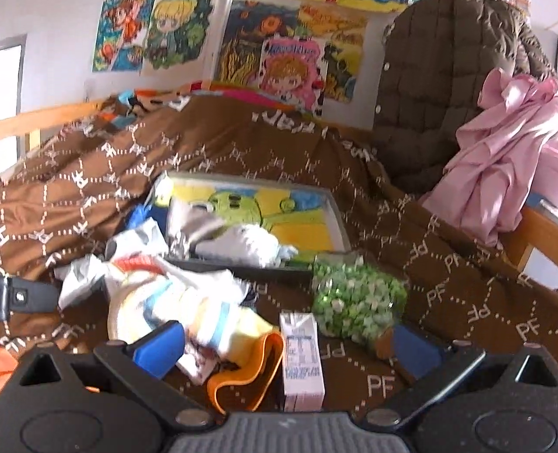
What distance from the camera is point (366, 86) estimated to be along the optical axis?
45.31 inches

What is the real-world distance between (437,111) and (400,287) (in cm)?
58.2

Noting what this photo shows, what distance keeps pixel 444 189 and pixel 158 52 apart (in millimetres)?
1163

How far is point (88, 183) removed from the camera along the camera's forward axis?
0.53 metres

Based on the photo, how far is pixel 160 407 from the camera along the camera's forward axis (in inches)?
2.23

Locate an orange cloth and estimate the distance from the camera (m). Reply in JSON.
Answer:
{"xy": [242, 375], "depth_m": 0.303}

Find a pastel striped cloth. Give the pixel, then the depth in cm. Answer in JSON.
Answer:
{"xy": [180, 309], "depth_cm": 30.5}

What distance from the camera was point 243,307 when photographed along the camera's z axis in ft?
1.17

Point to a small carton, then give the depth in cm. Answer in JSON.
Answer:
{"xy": [301, 366], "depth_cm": 29.8}

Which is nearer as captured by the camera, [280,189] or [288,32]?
[280,189]

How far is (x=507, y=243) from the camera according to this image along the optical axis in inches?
18.99

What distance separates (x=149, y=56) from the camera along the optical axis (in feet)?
3.66

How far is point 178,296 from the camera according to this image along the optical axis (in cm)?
31.9

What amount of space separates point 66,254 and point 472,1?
109.5 centimetres

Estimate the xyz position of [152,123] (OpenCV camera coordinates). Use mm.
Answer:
(-309, -254, 725)

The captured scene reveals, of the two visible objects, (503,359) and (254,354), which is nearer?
(503,359)

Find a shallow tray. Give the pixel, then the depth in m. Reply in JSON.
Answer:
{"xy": [336, 213], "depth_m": 0.640}

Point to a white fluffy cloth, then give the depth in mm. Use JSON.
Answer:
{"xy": [250, 243], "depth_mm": 464}

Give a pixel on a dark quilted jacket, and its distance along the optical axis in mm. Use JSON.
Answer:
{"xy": [451, 82], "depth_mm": 701}

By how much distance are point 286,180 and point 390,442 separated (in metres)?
0.68

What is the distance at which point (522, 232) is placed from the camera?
45.9cm

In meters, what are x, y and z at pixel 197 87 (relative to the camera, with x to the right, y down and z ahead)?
(-0.308, -0.530, 1.122)
